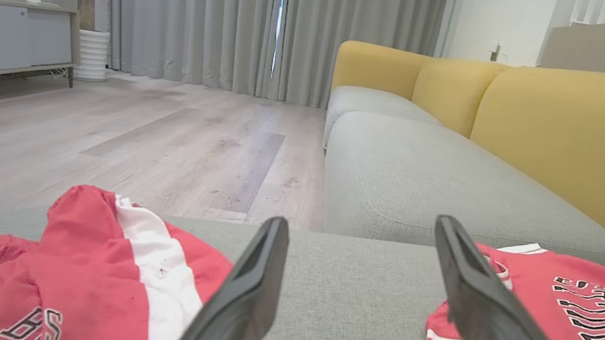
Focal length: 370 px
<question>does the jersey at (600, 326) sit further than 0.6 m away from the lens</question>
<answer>no</answer>
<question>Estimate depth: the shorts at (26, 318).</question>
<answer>20.6 cm</answer>
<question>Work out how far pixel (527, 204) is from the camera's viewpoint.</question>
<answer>68.4 cm</answer>
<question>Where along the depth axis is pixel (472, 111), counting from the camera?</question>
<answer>161.7 cm</answer>
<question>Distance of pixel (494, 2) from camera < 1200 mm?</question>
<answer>no</answer>
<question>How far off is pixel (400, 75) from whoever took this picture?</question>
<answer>269.7 cm</answer>
